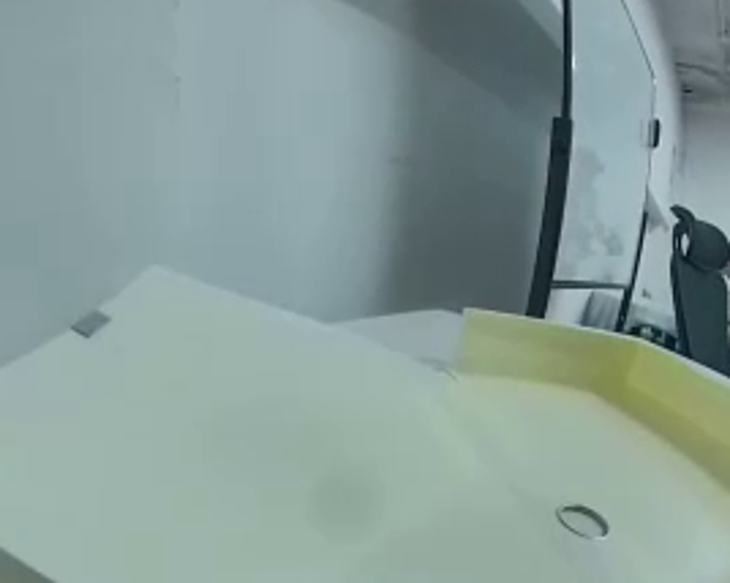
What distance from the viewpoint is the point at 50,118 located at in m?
0.288

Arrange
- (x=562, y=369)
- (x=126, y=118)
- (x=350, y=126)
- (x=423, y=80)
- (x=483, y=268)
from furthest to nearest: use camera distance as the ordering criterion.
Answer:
(x=483, y=268)
(x=423, y=80)
(x=350, y=126)
(x=562, y=369)
(x=126, y=118)

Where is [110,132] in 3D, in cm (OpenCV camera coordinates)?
(-20.9, -15.5, 32.9)

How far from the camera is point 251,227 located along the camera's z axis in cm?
66.9

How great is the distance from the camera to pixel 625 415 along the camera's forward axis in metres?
0.341

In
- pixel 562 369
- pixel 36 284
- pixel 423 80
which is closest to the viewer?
pixel 36 284

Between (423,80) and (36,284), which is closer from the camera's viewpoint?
(36,284)

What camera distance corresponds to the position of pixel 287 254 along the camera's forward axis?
0.731m

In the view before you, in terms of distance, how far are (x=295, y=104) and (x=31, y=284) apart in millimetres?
540

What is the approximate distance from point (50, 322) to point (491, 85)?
3.991ft

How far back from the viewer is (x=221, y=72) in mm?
596

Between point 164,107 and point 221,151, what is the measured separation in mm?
249

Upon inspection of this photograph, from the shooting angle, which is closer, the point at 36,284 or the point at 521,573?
the point at 521,573

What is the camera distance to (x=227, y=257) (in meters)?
0.639

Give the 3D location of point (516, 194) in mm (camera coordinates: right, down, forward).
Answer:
(467, -310, 1358)

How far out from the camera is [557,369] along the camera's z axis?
38.5cm

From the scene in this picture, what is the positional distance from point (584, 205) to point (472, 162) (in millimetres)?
307

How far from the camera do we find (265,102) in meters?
0.660

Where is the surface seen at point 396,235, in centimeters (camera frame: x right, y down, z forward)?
(6.8, -12.2, 95.6)

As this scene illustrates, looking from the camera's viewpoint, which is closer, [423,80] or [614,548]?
[614,548]

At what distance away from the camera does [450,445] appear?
0.224m

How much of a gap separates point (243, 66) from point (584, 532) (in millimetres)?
699

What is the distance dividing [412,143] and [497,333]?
67.2 centimetres
